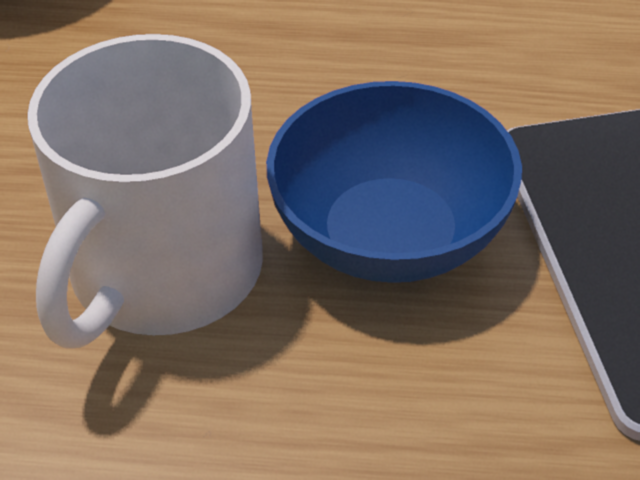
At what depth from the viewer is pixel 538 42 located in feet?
1.82

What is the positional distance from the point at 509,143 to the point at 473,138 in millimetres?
23

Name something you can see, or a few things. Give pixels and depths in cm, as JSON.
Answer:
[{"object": "mug", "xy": [150, 223], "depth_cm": 39.6}]

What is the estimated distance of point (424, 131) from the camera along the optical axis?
0.49 meters

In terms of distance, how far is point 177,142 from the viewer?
0.47 m

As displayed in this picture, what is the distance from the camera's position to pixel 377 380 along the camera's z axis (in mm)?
426

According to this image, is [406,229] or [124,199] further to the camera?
[406,229]

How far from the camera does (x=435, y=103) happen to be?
479 millimetres

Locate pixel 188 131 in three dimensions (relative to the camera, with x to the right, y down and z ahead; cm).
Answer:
(-5.2, -4.3, 46.3)

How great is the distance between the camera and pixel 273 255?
46.8 centimetres

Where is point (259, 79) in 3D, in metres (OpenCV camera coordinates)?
(-0.028, -0.074, 0.541)

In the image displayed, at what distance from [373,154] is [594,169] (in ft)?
0.30

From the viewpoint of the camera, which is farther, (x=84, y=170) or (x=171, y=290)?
(x=171, y=290)

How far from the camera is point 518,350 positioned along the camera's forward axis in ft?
1.42

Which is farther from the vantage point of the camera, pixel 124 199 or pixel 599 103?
pixel 599 103

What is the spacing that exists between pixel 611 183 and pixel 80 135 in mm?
215

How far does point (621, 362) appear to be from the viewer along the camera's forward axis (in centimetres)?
41.9

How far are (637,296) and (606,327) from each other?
20 mm
